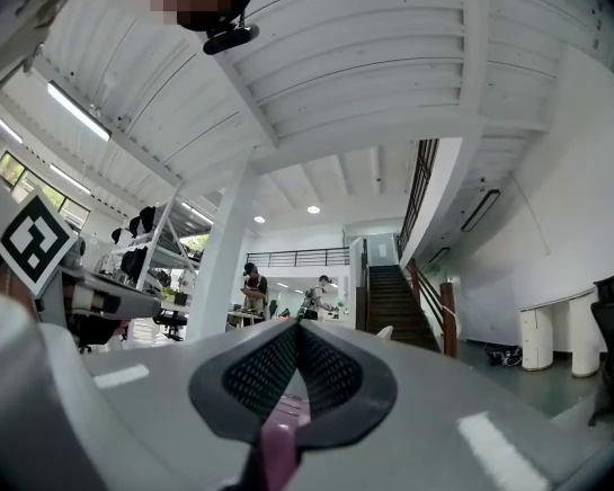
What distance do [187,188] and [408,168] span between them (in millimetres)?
6554

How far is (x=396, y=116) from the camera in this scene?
1186mm

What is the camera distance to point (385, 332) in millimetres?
1124

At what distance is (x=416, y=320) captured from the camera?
3120mm

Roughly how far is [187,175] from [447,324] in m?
4.557

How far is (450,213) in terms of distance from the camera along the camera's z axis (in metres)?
2.576

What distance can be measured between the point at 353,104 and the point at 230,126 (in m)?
1.310

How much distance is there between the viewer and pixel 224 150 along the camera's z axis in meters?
1.825

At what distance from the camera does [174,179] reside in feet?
7.140

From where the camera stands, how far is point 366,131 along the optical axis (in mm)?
1273

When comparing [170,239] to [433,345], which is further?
[433,345]

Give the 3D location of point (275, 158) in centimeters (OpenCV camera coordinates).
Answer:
(-33.6, -93.2, 165.4)

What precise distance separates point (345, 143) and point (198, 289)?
6.017 ft

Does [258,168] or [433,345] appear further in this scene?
[433,345]

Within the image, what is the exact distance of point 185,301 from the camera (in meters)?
1.407

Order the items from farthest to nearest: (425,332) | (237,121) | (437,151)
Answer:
1. (425,332)
2. (437,151)
3. (237,121)

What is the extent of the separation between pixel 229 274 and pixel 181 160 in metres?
1.941

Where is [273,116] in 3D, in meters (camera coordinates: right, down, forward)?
(-0.340, -1.307, 1.431)

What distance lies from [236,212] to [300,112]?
1.174 metres

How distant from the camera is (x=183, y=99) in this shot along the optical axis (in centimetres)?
114.4

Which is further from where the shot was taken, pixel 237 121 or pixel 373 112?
pixel 237 121

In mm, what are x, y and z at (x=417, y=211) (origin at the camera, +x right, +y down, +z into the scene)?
(2595, -783, 3527)

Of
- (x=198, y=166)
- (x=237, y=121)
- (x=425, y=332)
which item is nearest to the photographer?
(x=237, y=121)
